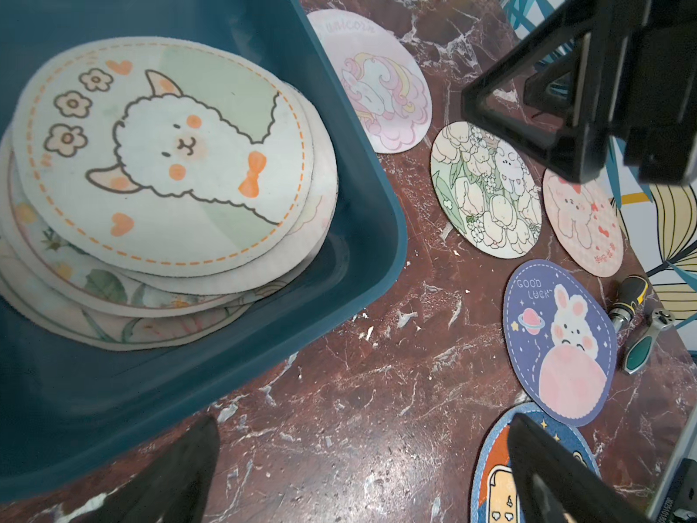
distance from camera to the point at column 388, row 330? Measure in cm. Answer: 26.2 cm
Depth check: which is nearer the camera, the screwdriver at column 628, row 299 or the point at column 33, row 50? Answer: the point at column 33, row 50
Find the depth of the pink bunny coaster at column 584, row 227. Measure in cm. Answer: 42.1 cm
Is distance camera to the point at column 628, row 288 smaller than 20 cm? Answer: no
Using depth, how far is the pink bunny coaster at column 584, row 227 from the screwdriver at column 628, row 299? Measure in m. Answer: 0.109 m
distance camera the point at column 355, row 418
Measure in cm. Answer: 23.1 cm
